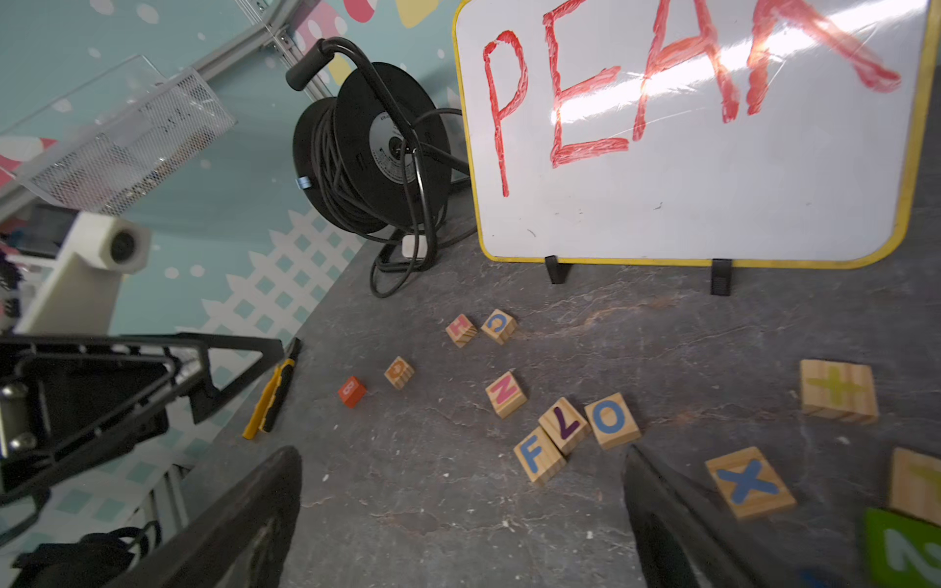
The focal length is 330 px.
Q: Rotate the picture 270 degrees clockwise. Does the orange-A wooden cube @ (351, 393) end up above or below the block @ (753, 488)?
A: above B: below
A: B
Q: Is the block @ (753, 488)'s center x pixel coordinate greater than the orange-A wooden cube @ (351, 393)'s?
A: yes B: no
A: A
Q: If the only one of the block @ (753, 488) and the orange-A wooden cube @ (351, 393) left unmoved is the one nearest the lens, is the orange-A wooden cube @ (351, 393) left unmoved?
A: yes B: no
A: B
